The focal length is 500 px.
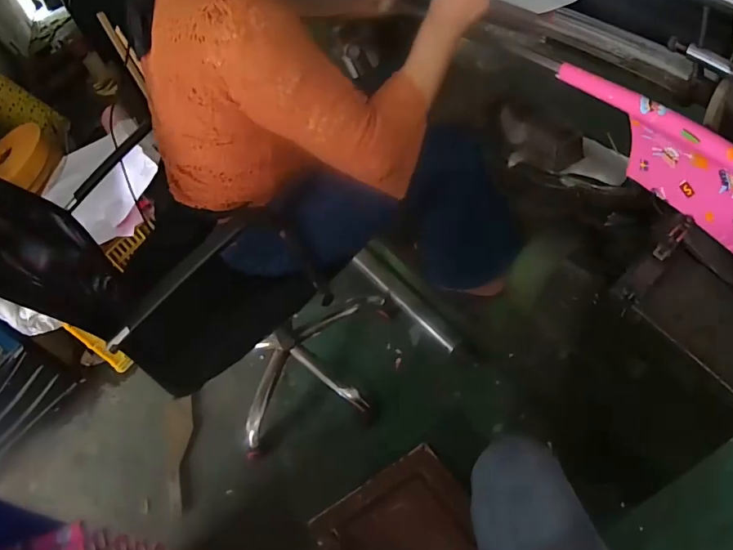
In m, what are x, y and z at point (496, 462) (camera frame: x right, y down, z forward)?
(0.172, 0.251, 0.622)

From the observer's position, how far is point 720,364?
18.79 inches

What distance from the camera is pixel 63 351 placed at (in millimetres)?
1421

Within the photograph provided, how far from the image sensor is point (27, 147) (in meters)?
1.658

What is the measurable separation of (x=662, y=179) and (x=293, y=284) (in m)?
0.615

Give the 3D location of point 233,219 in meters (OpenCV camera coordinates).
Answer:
(-0.208, -0.087, 0.762)

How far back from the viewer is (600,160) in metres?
1.303

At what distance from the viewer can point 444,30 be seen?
1.981 feet

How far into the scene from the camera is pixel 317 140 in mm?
580

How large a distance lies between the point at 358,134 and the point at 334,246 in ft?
0.991

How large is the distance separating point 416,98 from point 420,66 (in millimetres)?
50

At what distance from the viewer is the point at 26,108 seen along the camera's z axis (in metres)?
2.315

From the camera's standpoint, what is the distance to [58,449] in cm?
143.2

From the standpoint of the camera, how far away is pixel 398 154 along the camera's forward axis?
1.973ft

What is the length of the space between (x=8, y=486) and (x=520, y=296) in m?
1.759

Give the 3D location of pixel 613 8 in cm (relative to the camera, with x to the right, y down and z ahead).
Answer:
(49.1, -54.1, 81.7)

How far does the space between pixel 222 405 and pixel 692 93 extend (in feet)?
4.320
